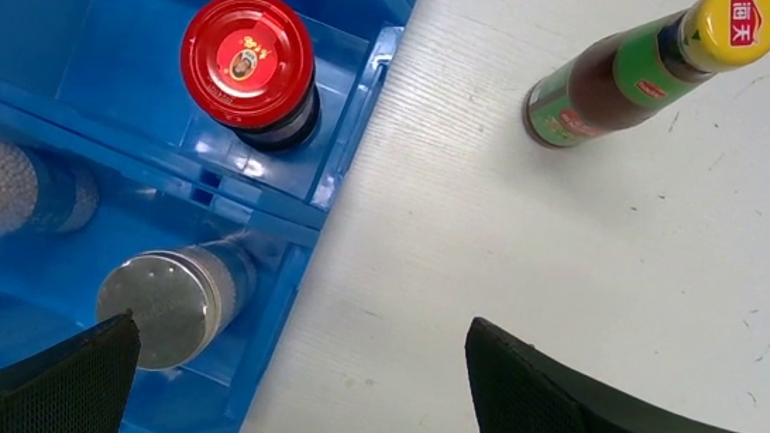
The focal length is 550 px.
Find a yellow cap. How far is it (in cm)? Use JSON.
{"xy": [728, 27], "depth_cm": 21.4}
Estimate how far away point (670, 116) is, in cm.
40.0
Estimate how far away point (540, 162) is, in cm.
40.5
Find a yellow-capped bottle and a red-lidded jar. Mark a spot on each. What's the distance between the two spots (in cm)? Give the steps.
Yellow-capped bottle: pixel (640, 69), depth ≈ 25.9 cm
Red-lidded jar: pixel (246, 45), depth ≈ 27.0 cm
Offset across the image ≈ 18.9 cm
Depth offset = 27.0 - 25.9 = 1.1 cm
Total distance = √(offset across the image² + depth offset²) = √(18.9² + 1.1²) = 18.9 cm
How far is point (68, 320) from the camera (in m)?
0.418
